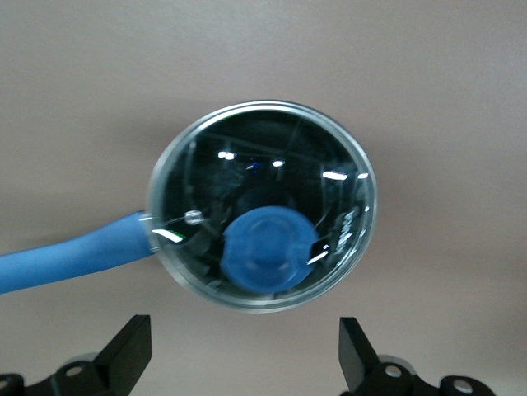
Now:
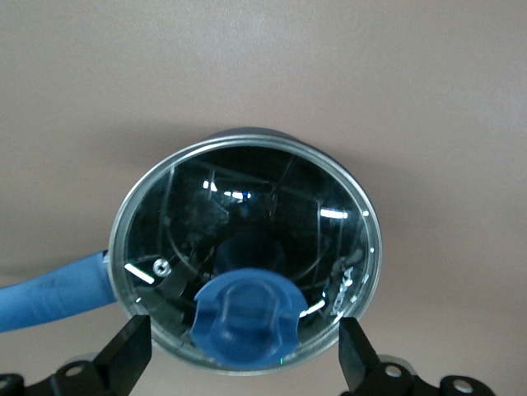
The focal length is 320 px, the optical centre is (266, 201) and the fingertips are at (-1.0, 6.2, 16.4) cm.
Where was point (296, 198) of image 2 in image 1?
[302, 162]
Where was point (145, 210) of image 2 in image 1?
[178, 170]
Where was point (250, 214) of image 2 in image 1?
[262, 178]
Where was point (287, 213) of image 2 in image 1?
[294, 176]
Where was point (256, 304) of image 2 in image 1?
[274, 239]
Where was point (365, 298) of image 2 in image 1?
[359, 250]
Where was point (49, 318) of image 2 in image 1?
[98, 268]
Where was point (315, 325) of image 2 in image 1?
[317, 273]
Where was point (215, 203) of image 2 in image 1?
[230, 170]
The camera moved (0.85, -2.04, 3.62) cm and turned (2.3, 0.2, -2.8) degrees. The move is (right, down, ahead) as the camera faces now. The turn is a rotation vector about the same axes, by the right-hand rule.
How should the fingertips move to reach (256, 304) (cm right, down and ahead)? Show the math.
Same point in image 1: (274, 239)
Lens distortion: small
Without the rotation = (274, 239) rotated by (-2.3, -0.2, 2.8) degrees = (271, 252)
Shift in y = 252 - 304 = -52 px
Pixels from centre = 252 - 201 = 51 px
Depth = (focal length × move down - pixels from centre × move ahead) / shift = (320 × (-2.04) - 51 × 3.62) / (-52) = (-652.8 - 184.62) / (-52) = -837.42 / (-52) = 16.1 cm
Right of the camera = (x - centre x) × depth / focal length = (256 - 266) × 16.1 / 320 = -0.5 cm
Down from the camera = (y - centre y) × depth / focal length = (304 - 201) × 16.1 / 320 = 5.2 cm
Offset = (right, down, depth) - fingertips = (-0.5, 5.2, 16.1) - (-1.0, 6.2, 16.4) = (0.5, -1.0, -0.3) cm
If I closed now, would that point be between the fingertips? maybe
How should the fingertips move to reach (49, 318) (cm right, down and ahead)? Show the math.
Same point in image 1: (98, 268)
Lens distortion: small
Without the rotation = (98, 268) rotated by (-2.3, -0.2, 2.8) degrees = (92, 273)
Shift in y = 273 - 318 = -45 px
Pixels from centre = 273 - 201 = 72 px
Depth = (focal length × move down - pixels from centre × move ahead) / shift = (320 × (-2.04) - 72 × 3.62) / (-45) = (-652.8 - 260.64) / (-45) = -913.44 / (-45) = 20.3 cm
Right of the camera ≈ -13.9 cm
Down from the camera ≈ 7.5 cm
Offset = (right, down, depth) - fingertips = (-13.9, 7.5, 20.3) - (-1.0, 6.2, 16.4) = (-12.9, 1.3, 3.9) cm
If I closed now, would that point be between the fingertips? no
